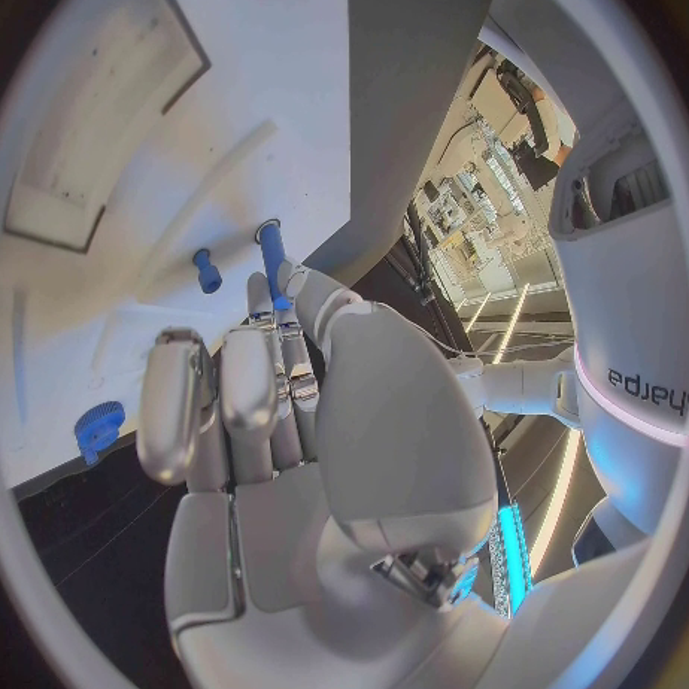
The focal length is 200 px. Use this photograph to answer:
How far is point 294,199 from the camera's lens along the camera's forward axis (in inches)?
5.39

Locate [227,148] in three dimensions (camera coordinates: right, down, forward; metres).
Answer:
(-0.054, -0.074, 0.068)

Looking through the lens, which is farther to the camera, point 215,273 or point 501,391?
point 501,391

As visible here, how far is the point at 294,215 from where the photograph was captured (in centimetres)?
15.3

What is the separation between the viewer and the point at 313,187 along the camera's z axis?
142 millimetres

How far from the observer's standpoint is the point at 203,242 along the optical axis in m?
0.10

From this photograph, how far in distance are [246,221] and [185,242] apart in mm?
43

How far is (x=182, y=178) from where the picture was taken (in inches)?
2.39

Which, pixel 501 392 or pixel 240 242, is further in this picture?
pixel 501 392

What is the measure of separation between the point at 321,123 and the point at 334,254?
8.38 inches

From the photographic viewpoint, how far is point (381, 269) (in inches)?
26.71

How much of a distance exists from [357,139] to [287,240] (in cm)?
9.5

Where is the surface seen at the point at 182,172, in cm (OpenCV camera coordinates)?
(-7.1, -6.1, 5.9)

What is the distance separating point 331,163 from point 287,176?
4.1 cm

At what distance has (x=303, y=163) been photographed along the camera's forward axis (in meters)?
0.11

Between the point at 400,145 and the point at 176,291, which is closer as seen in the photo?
the point at 176,291

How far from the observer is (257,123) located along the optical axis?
69mm
